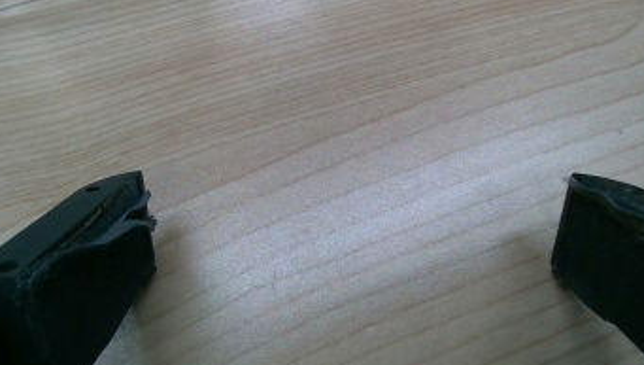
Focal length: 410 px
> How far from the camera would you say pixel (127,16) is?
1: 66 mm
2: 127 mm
2
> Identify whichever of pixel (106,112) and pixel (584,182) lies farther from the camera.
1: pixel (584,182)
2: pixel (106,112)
2
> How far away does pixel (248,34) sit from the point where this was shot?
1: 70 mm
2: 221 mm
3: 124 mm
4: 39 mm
3
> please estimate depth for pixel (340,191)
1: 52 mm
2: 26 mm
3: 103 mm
3
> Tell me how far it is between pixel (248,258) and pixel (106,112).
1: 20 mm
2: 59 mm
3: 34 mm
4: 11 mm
2
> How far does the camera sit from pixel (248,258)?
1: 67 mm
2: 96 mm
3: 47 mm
2
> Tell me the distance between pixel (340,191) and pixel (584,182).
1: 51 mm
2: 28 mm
1
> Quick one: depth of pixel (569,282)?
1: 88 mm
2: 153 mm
1
